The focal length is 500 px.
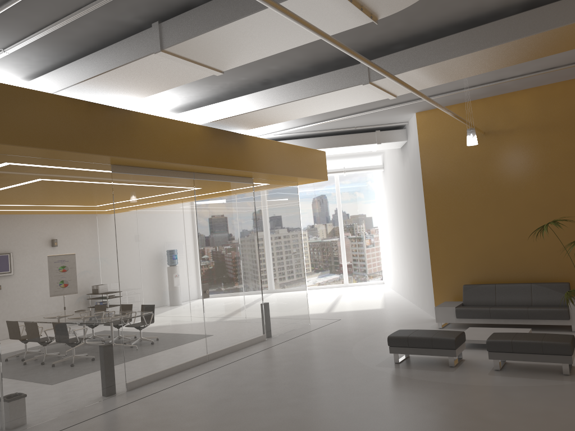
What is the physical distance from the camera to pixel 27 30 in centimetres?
546

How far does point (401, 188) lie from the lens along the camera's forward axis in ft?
44.2

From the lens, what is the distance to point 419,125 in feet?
35.7

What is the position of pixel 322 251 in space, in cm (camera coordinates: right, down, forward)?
(131, 138, 1894)

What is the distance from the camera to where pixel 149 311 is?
761 centimetres

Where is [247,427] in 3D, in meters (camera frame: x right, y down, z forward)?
(-0.43, 2.27, 5.34)

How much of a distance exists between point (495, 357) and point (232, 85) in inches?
218

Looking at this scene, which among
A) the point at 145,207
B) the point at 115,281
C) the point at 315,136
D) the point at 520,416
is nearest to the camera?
the point at 520,416

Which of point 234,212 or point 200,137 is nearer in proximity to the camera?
point 200,137

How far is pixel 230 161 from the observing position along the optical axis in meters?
8.81

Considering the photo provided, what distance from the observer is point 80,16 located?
518 centimetres

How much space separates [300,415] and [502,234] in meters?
6.33

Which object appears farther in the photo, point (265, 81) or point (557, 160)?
point (557, 160)

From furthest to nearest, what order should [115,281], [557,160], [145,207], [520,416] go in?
[557,160] > [145,207] > [115,281] > [520,416]

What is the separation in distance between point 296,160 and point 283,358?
429 centimetres

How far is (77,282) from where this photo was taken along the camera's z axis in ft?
21.8

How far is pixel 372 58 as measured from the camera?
286 inches

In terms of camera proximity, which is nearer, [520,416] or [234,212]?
[520,416]

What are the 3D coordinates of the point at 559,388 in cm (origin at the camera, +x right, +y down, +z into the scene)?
(312, 199, 572)

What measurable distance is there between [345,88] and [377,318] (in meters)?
6.16

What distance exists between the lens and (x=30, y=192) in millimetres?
6220

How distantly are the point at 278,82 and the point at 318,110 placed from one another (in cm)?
78

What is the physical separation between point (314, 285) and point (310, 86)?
1247 cm
